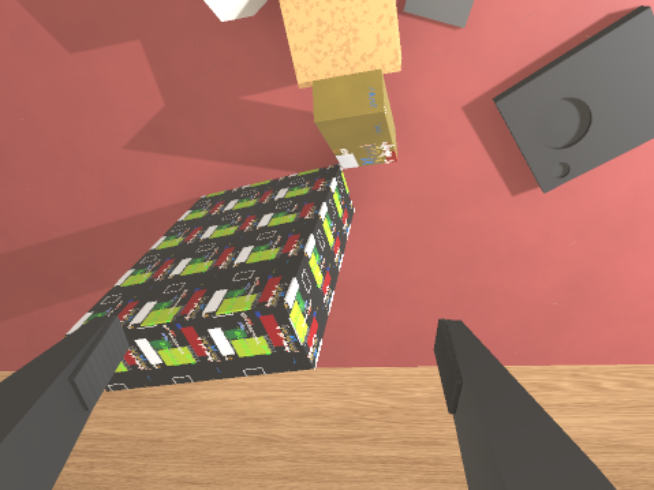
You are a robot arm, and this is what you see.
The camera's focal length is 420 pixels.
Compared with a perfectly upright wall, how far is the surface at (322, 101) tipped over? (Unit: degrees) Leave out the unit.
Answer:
48
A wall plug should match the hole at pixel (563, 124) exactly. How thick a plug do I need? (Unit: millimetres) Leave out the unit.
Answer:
43
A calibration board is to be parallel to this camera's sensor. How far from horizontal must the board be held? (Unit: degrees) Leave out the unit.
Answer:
33
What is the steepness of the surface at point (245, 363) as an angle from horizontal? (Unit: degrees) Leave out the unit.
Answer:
0
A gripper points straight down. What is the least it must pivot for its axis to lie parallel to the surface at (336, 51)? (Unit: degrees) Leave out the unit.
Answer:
90
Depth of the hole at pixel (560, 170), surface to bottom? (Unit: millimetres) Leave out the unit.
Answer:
3
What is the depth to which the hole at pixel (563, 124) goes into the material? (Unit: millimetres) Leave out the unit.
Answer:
5
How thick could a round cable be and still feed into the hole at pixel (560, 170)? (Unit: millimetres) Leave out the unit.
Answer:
15
